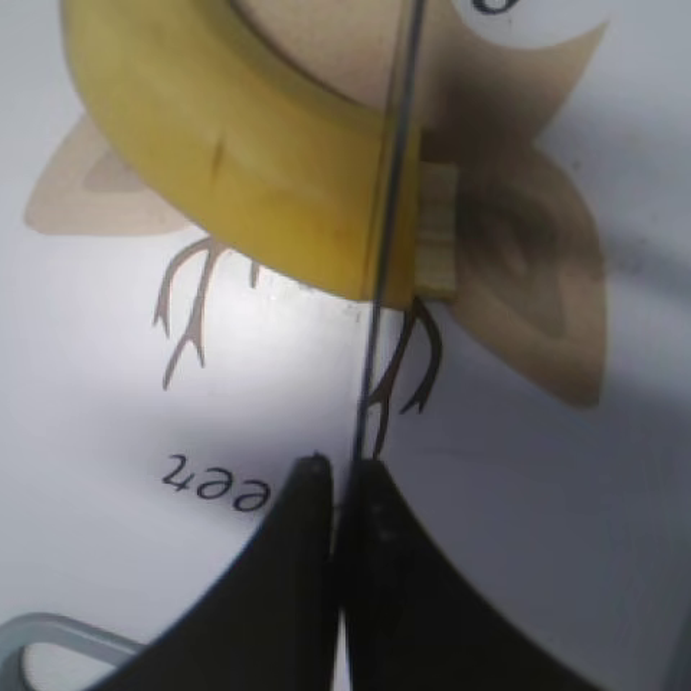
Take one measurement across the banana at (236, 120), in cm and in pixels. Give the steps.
Physical size ≈ 3.4 cm
Endpoints: (174, 206), (280, 60)
Size in pixels = √((280 - 174)² + (206 - 60)²) = 180 px
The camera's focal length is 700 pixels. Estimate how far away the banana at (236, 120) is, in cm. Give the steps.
Depth = focal length · physical size / size in pixels = 700 · 3.4 / 180 = 13.2 cm
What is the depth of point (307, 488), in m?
0.103
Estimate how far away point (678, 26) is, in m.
0.148
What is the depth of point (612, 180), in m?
0.152
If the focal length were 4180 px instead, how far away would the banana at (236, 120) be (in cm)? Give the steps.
Depth = focal length · physical size / size in pixels = 4180 · 3.4 / 180 = 79.0 cm
